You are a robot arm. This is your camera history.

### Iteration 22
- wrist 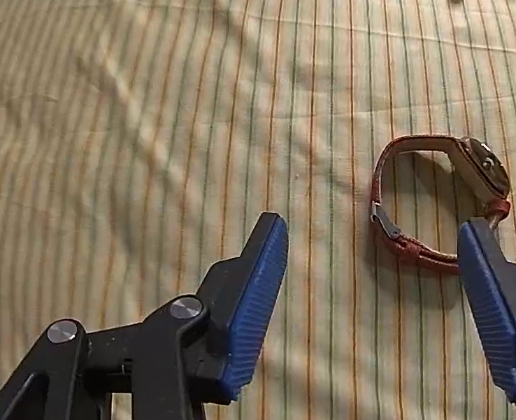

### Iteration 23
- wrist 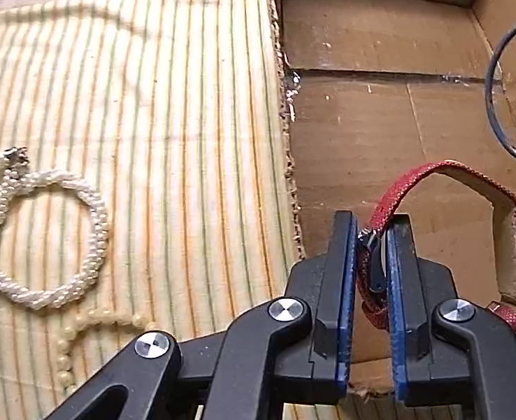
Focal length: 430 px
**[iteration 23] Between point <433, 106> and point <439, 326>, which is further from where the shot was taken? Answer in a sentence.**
That's point <433, 106>.

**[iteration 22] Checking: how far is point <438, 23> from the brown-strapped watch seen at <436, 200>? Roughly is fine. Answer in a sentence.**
They're about 10 cm apart.

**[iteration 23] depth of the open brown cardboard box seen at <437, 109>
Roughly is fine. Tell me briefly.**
About 24 cm.

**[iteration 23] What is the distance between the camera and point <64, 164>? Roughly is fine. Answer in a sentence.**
Its depth is about 21 cm.

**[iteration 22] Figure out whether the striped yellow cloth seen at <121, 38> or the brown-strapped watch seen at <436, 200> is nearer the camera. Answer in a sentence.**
That would be the brown-strapped watch.

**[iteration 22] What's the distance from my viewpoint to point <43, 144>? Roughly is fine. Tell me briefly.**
About 21 cm from the camera.

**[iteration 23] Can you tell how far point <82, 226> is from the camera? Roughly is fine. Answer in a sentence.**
It's 20 cm away.

